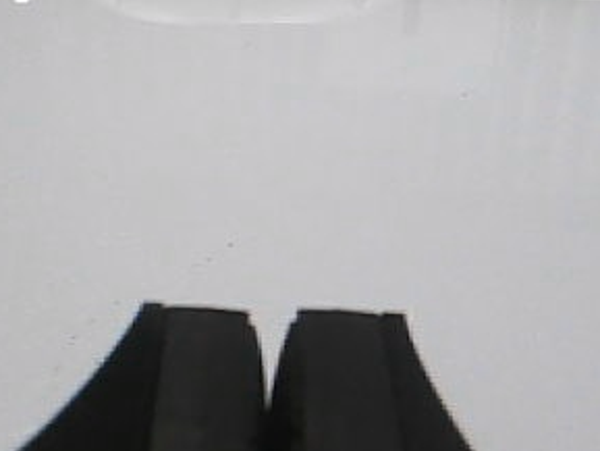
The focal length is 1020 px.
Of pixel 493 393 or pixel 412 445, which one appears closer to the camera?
pixel 412 445

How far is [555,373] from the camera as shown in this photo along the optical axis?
0.417m

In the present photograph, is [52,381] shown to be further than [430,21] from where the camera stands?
No

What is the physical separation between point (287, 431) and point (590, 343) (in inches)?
14.33

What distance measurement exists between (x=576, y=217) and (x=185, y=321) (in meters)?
0.455

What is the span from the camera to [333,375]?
0.102 metres

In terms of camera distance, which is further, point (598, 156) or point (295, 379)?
point (598, 156)

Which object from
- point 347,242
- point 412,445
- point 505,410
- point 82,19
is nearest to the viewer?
point 412,445

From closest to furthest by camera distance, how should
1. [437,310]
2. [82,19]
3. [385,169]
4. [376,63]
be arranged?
[437,310] → [385,169] → [376,63] → [82,19]

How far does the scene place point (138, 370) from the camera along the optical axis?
0.099 metres

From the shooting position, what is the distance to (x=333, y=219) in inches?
20.63

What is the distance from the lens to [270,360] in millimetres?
415

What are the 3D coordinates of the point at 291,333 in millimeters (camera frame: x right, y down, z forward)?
(-1, 11, 110)

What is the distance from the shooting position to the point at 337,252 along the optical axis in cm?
49.3

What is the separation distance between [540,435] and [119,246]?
8.47 inches

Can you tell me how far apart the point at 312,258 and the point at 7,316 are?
0.143 m

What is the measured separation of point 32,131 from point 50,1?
0.270 meters

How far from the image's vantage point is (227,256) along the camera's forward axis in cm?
48.6

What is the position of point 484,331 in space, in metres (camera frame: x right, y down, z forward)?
(0.079, 0.045, 0.440)

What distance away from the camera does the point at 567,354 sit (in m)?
0.429

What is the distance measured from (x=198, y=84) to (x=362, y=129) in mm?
127

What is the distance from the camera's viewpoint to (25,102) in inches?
25.30

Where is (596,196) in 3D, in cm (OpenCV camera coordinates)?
(16.1, -1.6, 55.7)
